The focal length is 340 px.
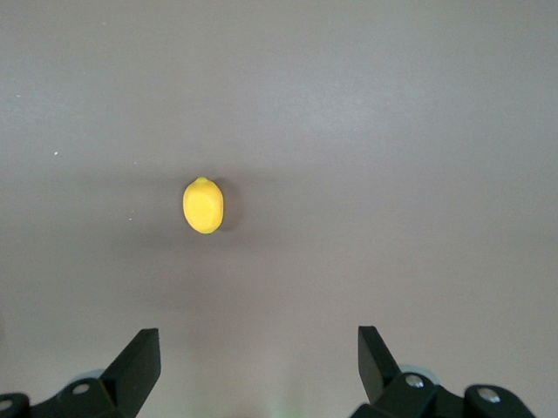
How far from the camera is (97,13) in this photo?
51.0 centimetres

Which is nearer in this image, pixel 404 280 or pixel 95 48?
pixel 95 48

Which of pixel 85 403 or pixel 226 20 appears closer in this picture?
pixel 85 403

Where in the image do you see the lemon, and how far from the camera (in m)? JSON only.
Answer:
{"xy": [203, 205], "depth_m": 0.521}

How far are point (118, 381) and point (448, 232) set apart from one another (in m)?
0.579

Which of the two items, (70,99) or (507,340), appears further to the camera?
(507,340)

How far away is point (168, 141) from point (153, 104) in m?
0.062

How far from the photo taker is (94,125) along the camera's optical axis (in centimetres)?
54.6

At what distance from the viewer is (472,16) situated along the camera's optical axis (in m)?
0.506

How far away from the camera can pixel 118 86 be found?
1.746 ft

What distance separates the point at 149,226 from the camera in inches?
22.89

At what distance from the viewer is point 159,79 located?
1.737 feet

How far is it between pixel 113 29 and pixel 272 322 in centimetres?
55.2

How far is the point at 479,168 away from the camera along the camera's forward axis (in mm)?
556

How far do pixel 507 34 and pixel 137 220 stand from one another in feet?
2.177

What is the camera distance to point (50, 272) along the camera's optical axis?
23.60 inches

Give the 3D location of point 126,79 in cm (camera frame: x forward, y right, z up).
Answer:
(53.0, -24.4, 20.7)

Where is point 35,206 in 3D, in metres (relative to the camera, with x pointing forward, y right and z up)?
(0.575, -0.423, 0.006)
